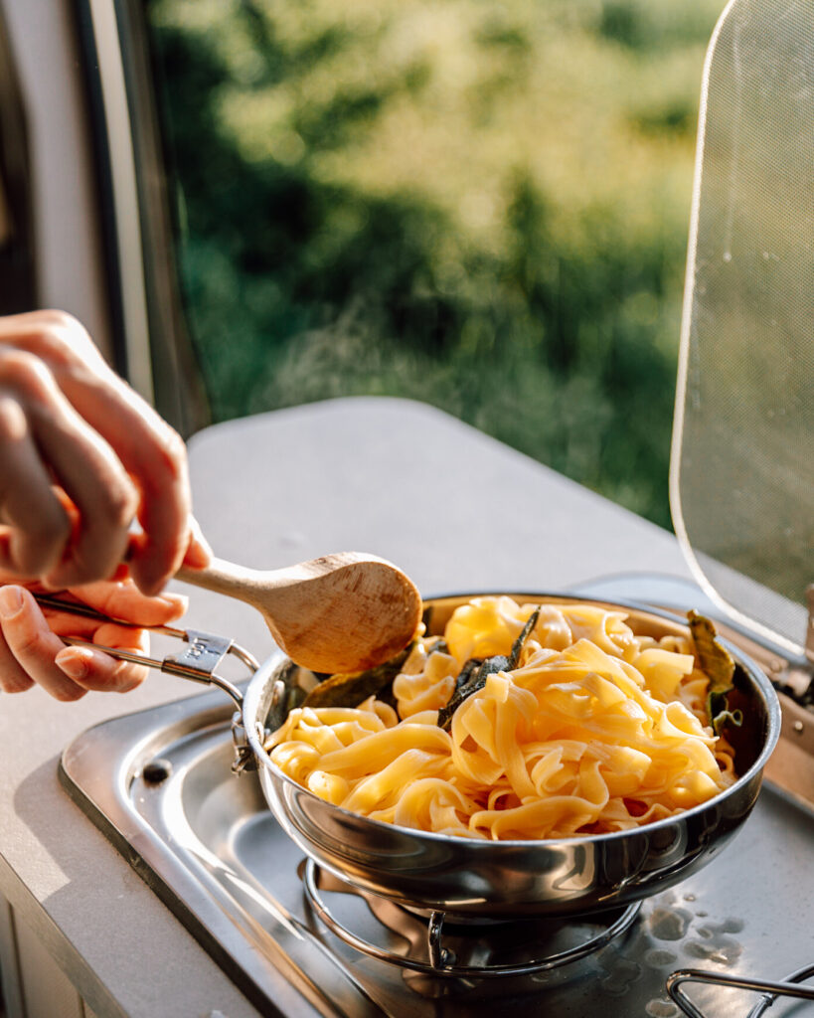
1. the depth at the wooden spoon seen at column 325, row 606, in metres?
0.702 metres
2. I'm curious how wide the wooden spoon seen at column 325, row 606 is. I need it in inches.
1.9 inches
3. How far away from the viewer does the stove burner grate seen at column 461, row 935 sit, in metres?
0.673 metres
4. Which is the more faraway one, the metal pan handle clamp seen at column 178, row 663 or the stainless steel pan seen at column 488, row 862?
the metal pan handle clamp
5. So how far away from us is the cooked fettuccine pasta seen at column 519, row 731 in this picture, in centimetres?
64.9 centimetres
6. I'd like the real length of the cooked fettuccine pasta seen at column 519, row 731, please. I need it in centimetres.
16.0 centimetres
